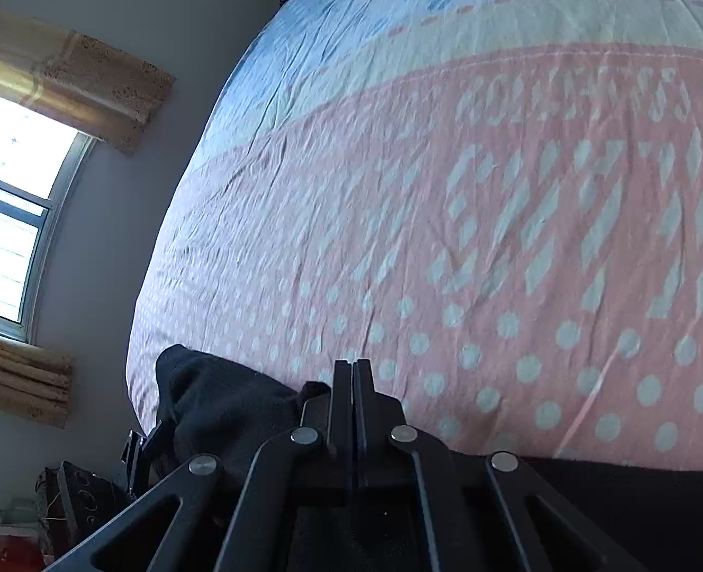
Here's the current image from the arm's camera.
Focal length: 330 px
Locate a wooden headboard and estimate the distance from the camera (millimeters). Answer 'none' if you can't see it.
none
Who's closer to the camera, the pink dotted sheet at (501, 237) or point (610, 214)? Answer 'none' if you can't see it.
point (610, 214)
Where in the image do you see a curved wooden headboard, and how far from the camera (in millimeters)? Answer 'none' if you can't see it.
none
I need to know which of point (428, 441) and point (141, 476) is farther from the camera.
point (141, 476)
